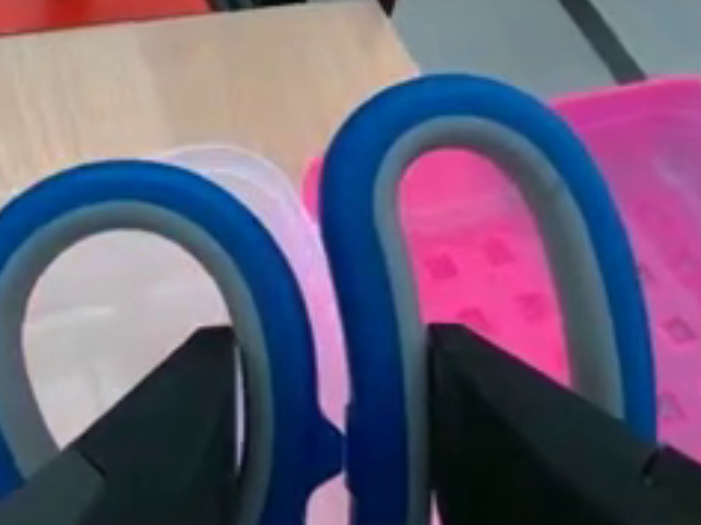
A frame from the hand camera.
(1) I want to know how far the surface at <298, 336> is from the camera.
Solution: 100 mm
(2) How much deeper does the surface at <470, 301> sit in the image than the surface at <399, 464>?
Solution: 138 mm
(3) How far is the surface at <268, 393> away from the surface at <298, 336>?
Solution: 7 mm
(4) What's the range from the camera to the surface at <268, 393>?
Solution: 98 mm
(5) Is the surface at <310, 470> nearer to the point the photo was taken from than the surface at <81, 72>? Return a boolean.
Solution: True
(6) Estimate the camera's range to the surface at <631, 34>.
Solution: 1836 mm
